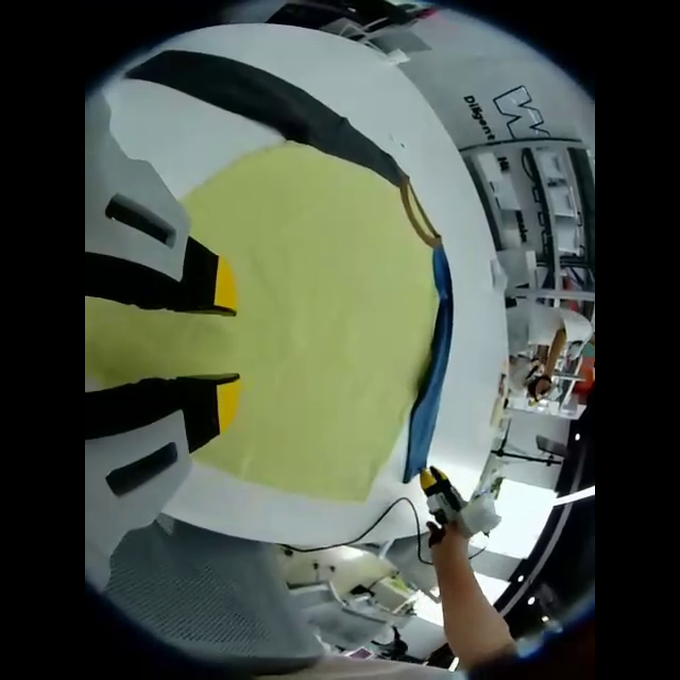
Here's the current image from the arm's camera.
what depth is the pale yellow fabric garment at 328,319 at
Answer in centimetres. 20.9 cm.
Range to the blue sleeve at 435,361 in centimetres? 33.6 cm.
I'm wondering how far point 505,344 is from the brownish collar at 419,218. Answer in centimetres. 114.5 cm.
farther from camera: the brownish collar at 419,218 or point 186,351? The brownish collar at 419,218.
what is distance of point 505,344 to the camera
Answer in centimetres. 106.0 cm.
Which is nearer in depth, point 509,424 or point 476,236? Point 476,236.
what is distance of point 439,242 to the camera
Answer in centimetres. 34.4 cm.
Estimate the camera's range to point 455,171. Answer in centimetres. 47.1 cm.
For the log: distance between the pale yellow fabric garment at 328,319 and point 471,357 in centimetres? 48.4 cm.
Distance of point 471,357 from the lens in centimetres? 52.8 cm.
